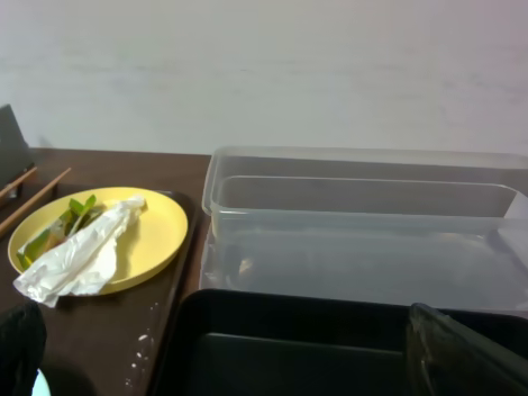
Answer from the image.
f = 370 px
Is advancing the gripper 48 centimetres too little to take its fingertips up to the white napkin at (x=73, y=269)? no
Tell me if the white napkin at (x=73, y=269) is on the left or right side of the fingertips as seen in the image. left
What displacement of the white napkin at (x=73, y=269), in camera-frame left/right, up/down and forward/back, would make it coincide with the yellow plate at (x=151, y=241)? 5.4 centimetres right, 1.6 centimetres up, 7.9 centimetres forward
